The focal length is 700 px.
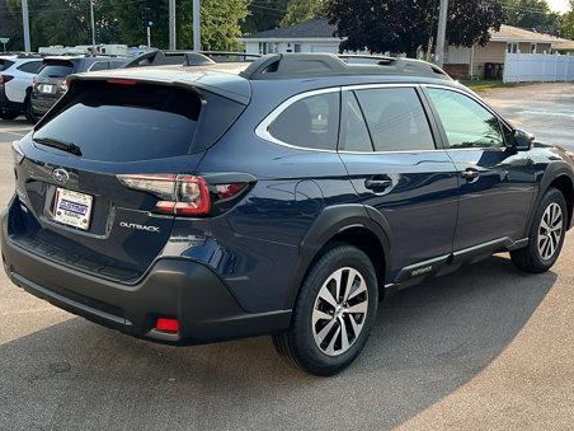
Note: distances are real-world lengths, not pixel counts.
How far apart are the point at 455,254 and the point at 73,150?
2.59 meters

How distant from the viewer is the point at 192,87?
141 inches

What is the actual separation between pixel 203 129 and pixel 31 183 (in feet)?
3.98

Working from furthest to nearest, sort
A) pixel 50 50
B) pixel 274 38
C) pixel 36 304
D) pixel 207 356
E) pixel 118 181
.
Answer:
pixel 274 38
pixel 50 50
pixel 36 304
pixel 207 356
pixel 118 181

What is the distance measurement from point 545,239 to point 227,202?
3518 mm

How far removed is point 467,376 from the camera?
13.2ft

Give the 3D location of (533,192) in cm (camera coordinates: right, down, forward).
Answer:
(195, -18, 549)

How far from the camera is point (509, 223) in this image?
530cm

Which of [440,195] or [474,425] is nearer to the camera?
[474,425]

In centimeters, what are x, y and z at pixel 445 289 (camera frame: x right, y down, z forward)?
(126, 59, 554)

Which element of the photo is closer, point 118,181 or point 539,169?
point 118,181

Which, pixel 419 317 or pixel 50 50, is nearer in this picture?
pixel 419 317

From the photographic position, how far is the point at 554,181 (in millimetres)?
5849

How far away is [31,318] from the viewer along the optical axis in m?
4.80

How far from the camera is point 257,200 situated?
3428 mm

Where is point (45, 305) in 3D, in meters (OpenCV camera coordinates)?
(-1.72, 0.64, 5.04)

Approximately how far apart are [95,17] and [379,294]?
252 feet

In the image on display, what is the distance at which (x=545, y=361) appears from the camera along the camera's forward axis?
422cm

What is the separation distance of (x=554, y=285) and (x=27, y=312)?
4041 mm

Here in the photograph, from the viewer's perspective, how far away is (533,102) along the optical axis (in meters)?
29.0

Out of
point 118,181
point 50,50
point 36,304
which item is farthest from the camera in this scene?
point 50,50

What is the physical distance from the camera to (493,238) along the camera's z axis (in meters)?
5.18

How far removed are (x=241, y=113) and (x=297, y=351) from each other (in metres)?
1.30
